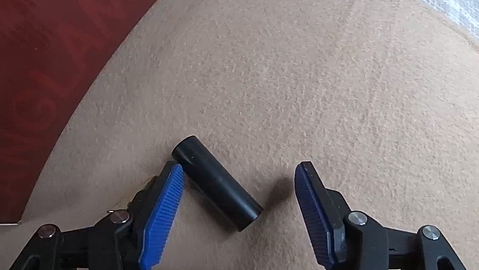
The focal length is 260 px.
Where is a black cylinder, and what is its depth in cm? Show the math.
Pixel: (218, 182)
Opposite edges: (203, 194), (227, 171)
Apparent size = √((227 − 203)² + (194 − 171)²) = 33 px
True size ≈ 1.6 cm
Depth = focal length × true size / apparent size = 260 × 1.6 / 33 = 12.6 cm
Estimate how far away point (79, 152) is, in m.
0.142
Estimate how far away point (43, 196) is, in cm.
13.2
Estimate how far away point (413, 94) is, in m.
0.139
